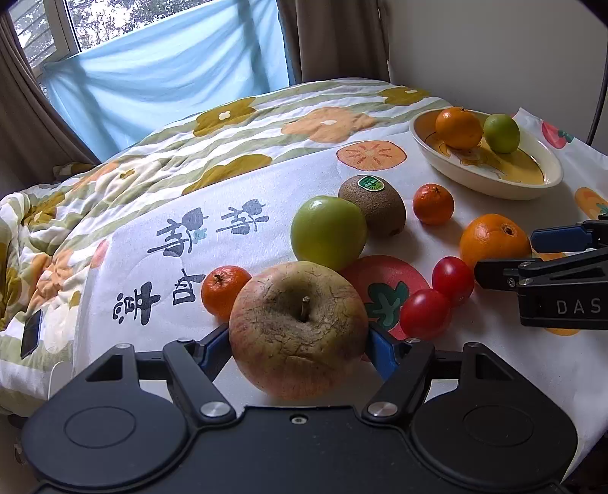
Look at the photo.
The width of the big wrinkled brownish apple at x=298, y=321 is 6.1 cm.
